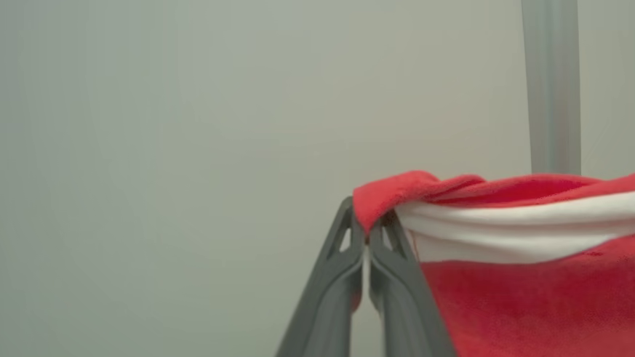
Depth estimate for the spot at (x=530, y=37), please. Use cm. Number only. 39.0
How far does the spot at (x=91, y=328) lie from the point of view of this shot (cm)? Number only. 42.8
How far apart are the spot at (x=188, y=354) and the pale metal pole at (x=548, y=52) in real space, point to point (cm)? Number only. 56.9
